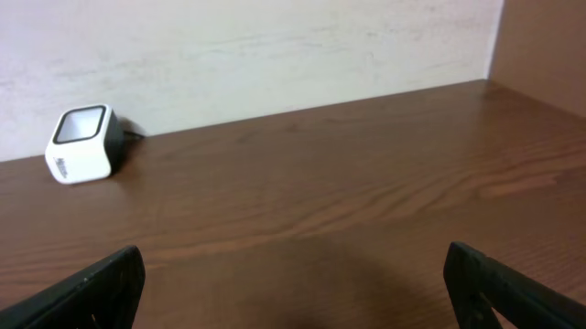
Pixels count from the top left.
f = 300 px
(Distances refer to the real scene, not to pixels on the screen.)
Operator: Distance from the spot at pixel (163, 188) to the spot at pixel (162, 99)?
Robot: 0.202 m
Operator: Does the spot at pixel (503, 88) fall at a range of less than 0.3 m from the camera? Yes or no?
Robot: no
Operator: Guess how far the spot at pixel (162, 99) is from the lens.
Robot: 0.544 m
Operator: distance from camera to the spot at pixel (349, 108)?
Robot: 0.579 m
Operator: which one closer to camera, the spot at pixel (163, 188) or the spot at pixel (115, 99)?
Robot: the spot at pixel (163, 188)
